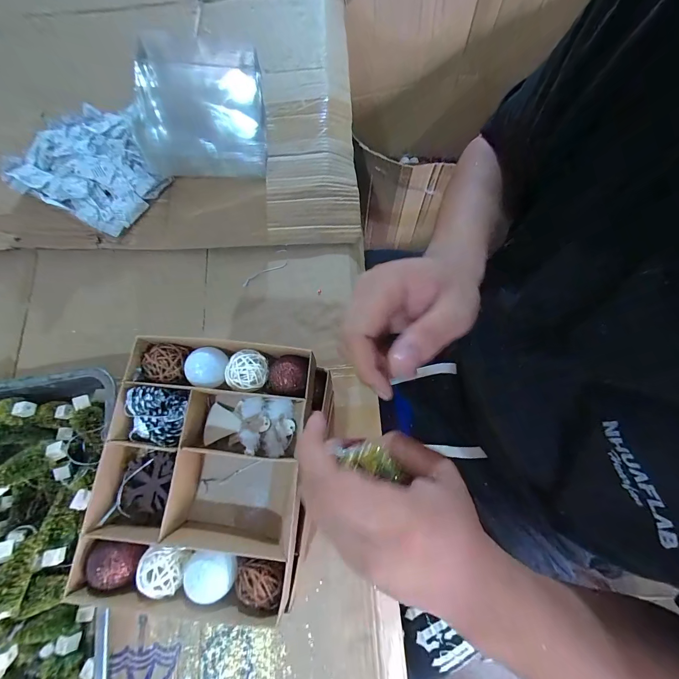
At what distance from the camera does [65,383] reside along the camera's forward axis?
1.319 feet

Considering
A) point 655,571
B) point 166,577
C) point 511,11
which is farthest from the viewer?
point 511,11

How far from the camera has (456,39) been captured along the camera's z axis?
3.140 feet

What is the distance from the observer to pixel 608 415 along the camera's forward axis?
0.222 m

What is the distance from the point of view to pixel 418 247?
2.833 ft

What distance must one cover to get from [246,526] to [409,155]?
137.4 cm

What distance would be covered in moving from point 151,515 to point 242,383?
0.137 m

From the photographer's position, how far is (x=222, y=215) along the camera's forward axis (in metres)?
0.492

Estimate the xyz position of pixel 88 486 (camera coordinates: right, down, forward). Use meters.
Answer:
(-0.282, 0.165, 0.360)

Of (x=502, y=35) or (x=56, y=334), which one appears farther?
(x=502, y=35)

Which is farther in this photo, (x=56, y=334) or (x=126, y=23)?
(x=126, y=23)

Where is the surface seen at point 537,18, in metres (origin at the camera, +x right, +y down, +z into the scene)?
(0.555, -0.899, 0.896)

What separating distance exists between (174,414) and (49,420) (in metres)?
0.252

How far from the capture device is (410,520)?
0.157 metres

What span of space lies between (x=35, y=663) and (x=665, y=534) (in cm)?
59.5

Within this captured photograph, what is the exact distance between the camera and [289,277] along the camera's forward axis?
488 mm

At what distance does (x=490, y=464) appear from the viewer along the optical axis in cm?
39.8

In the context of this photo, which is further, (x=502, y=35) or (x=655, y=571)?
(x=502, y=35)

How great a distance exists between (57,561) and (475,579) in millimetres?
430

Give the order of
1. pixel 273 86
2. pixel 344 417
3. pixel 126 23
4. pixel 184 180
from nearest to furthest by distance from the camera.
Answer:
pixel 344 417 → pixel 184 180 → pixel 273 86 → pixel 126 23

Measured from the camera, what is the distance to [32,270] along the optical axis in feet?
1.554

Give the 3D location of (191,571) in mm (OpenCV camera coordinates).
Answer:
(-112, 175, 242)

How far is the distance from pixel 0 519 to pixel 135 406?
272mm
